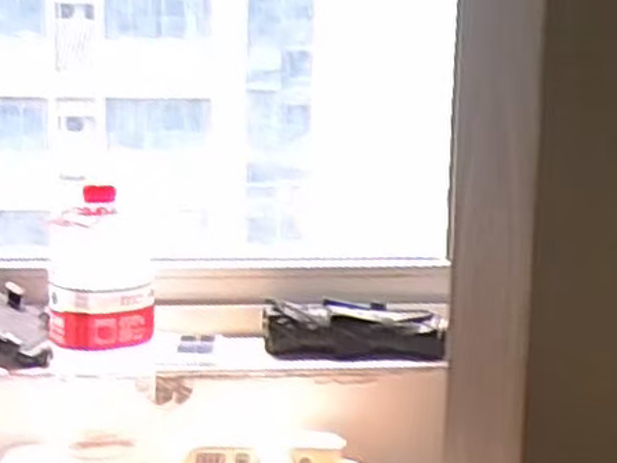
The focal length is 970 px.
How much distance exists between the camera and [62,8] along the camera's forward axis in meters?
1.249

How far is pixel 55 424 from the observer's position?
1047 mm

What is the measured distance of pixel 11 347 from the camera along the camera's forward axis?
40.45 inches

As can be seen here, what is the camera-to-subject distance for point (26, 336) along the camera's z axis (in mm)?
1065

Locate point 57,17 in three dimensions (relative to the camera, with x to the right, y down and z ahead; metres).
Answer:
(-0.325, -0.276, 1.247)

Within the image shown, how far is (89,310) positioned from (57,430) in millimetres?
197

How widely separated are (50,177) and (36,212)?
2.68 inches

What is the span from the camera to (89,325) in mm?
928

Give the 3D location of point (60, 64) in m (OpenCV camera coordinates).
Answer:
(-0.314, -0.210, 1.215)

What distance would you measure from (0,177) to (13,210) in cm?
6.9

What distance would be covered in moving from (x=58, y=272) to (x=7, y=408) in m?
0.165

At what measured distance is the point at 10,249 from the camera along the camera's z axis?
1.145 metres

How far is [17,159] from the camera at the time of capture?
1188 mm

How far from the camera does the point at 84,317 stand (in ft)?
3.035

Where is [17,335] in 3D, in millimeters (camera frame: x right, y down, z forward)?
(-317, 112, 1038)

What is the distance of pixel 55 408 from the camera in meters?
1.049

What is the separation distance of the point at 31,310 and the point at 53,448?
159mm
